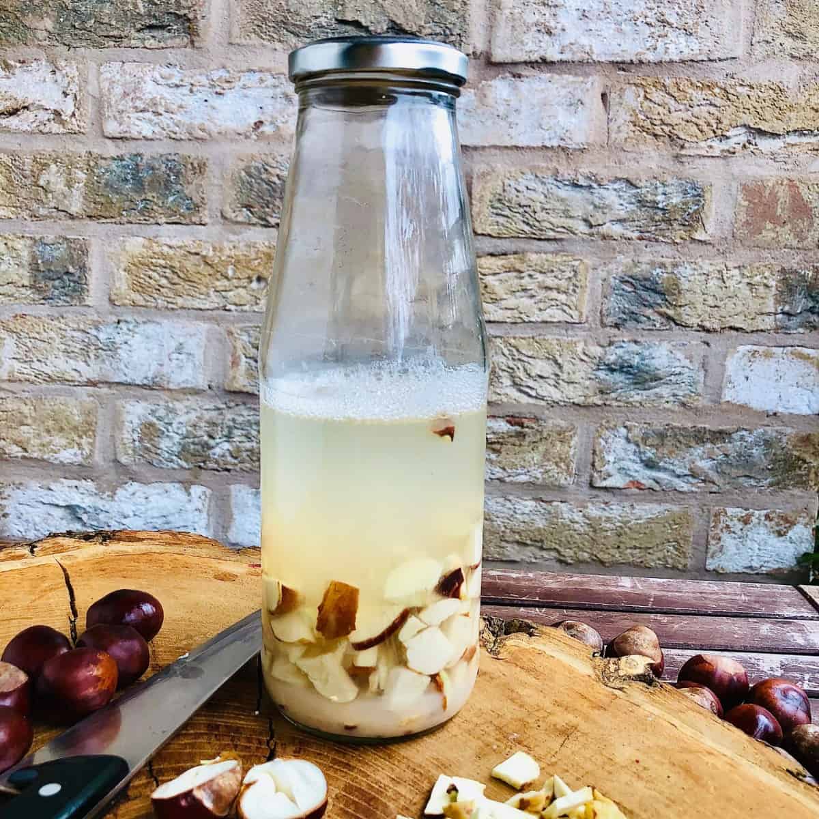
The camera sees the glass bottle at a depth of 17.6 in.
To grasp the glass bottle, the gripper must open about 3.0 in.
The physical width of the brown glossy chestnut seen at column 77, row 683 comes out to 1.2 in.
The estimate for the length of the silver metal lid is 2.2 in.
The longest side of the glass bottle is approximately 9.6 in.
